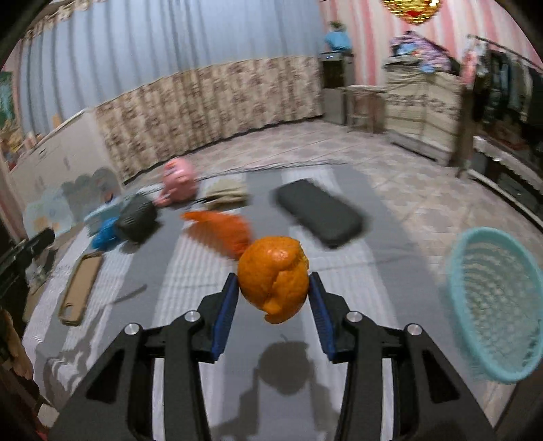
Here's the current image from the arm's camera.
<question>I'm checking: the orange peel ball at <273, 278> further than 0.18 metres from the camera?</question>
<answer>No</answer>
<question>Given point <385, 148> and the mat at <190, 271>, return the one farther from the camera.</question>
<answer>Point <385, 148></answer>
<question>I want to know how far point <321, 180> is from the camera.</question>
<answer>0.39 metres</answer>
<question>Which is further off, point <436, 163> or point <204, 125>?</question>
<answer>Point <204, 125></answer>
